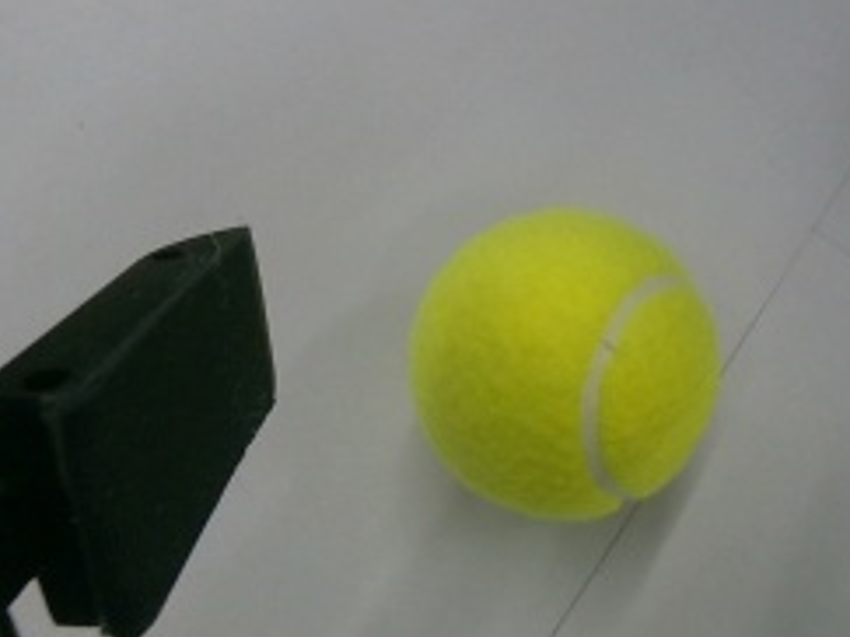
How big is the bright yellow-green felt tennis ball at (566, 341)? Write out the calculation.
True size ≈ 6.1 cm
Edges: (566, 211), (566, 516)
Size in pixels = 516 - 211 = 305 px
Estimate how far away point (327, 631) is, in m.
0.169
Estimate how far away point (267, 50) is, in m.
0.233
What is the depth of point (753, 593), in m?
0.184
